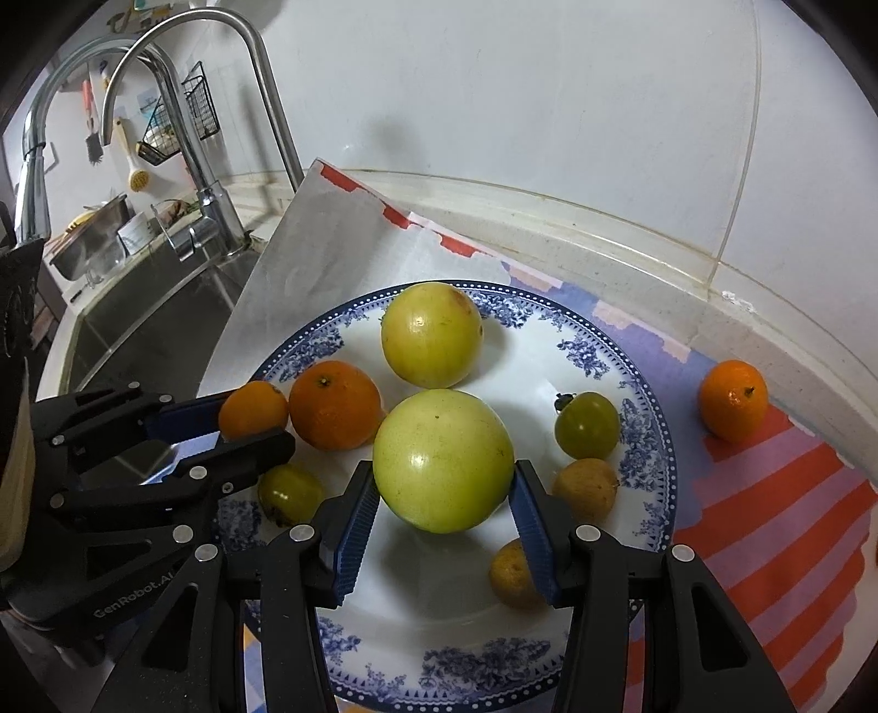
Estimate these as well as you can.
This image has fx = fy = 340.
With depth measured from the camera, does `depth(the large green round fruit @ (443, 459)) < depth(the yellow-green fruit @ (431, 325))` hold?
Yes

Should the photographer's focus distance for the yellow-green fruit @ (431, 325) be set nearer or farther compared with that for the large green round fruit @ (443, 459)?
Farther

